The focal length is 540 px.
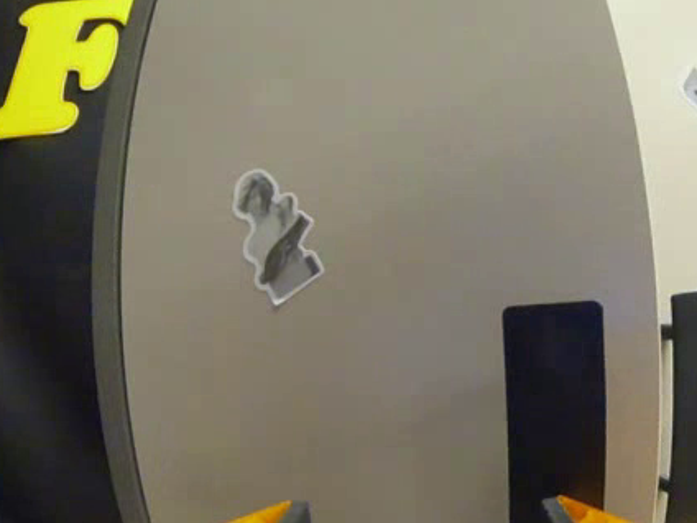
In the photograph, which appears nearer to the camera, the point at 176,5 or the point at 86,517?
the point at 176,5

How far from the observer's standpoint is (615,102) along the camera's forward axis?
15.9 centimetres

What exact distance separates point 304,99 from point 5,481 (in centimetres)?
82.5

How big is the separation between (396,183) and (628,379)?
11.4 centimetres

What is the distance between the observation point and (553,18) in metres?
0.171

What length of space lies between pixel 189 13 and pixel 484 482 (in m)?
0.293

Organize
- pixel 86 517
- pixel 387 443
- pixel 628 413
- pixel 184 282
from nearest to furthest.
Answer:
pixel 628 413 → pixel 387 443 → pixel 184 282 → pixel 86 517

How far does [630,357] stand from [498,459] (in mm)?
61

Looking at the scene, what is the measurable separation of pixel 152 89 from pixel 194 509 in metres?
0.239

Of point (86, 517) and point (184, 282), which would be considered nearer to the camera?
point (184, 282)

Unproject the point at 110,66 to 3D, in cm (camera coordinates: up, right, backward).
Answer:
(34.9, -39.3, -73.5)

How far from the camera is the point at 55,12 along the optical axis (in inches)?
29.15

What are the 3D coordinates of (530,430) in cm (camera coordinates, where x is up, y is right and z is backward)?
(-6.5, 6.0, -16.2)

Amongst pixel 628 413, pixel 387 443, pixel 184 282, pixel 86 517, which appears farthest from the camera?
pixel 86 517

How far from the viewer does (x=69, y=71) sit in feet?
2.398

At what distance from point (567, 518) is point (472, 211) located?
4.69 inches

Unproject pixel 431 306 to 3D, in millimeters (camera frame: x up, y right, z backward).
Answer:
(-18, 29, -182)

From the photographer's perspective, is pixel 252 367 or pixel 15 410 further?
pixel 15 410

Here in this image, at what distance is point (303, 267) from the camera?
20.5 centimetres

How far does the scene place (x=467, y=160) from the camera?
0.594ft

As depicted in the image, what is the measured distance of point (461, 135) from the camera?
0.183 meters

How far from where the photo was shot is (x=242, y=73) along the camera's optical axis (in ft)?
0.754

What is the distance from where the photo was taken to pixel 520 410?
0.164 metres
